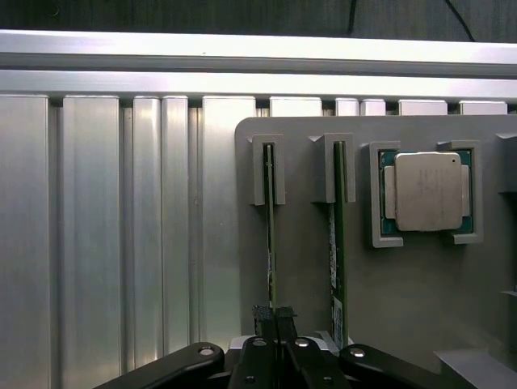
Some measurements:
How broad is the square silver CPU at <428, 192>? Use cm. Digits only.
Answer: 3.9
